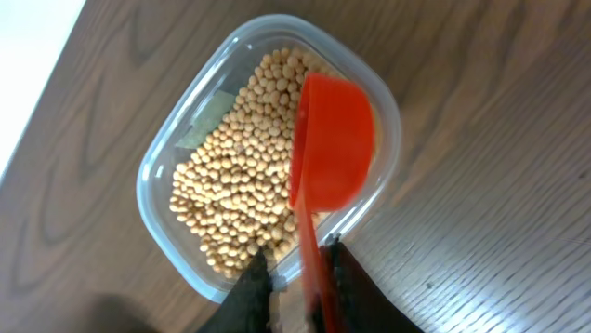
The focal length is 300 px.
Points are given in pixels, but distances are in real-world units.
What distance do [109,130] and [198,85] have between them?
0.183m

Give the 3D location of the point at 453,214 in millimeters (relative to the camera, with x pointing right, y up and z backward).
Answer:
(104, -31, -198)

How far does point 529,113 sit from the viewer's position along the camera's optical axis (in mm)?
181

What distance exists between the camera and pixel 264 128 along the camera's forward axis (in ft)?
0.638

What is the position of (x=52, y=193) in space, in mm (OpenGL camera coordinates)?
(-273, -30, -333)

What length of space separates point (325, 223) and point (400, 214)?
7.4cm

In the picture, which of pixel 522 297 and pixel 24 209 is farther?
pixel 24 209

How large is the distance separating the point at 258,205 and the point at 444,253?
12.7cm

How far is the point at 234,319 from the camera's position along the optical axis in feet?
0.201

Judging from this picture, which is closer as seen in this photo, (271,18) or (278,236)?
(271,18)

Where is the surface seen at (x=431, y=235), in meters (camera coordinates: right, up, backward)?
(0.092, -0.047, -0.203)

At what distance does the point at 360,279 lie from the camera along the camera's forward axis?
0.072 metres

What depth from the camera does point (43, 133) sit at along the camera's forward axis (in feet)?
1.095

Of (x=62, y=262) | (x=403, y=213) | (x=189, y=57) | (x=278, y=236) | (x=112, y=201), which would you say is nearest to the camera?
(x=278, y=236)

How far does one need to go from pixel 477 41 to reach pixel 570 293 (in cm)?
16.1

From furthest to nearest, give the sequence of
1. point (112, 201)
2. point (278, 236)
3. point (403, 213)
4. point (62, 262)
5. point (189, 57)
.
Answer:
point (62, 262), point (112, 201), point (189, 57), point (403, 213), point (278, 236)

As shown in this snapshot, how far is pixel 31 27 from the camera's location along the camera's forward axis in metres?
0.284

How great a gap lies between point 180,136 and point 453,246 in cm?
19.1

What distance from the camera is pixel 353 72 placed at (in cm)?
14.7

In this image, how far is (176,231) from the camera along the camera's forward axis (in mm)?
195

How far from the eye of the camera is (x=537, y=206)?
18.2 cm

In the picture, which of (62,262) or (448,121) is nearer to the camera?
(448,121)
